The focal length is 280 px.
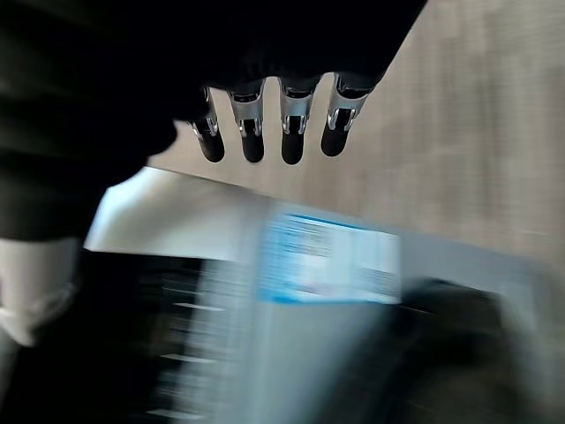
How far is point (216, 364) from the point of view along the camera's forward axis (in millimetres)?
167

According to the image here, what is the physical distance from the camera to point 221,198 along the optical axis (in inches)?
7.11

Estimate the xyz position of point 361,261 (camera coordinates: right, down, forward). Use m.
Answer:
(0.084, 0.033, 0.251)

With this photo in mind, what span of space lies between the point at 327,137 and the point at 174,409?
16.5 centimetres

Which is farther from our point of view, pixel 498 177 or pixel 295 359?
pixel 498 177

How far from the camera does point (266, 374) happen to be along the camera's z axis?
7.29 inches

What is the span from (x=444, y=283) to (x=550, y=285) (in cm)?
40.5

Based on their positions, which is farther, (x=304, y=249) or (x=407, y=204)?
(x=407, y=204)

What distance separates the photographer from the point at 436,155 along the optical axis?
755 mm

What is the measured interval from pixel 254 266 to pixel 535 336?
1.993 ft

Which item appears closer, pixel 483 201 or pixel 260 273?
pixel 260 273

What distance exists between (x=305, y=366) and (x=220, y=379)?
6.8 cm

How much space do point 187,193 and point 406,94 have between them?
0.915m

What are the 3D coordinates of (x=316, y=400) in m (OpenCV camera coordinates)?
(0.036, 0.130, 0.206)

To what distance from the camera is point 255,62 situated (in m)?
0.064

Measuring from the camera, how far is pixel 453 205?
703 mm

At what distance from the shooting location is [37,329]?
4.92 inches

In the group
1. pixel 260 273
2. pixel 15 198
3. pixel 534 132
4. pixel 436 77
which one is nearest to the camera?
pixel 15 198

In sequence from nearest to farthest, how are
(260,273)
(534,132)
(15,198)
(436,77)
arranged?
(15,198) → (260,273) → (534,132) → (436,77)

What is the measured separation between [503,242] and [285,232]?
2.111 ft

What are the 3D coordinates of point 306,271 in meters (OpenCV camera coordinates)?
(0.029, 0.036, 0.213)

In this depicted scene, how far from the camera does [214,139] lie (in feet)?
0.459

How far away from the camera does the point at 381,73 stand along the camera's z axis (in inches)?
2.86
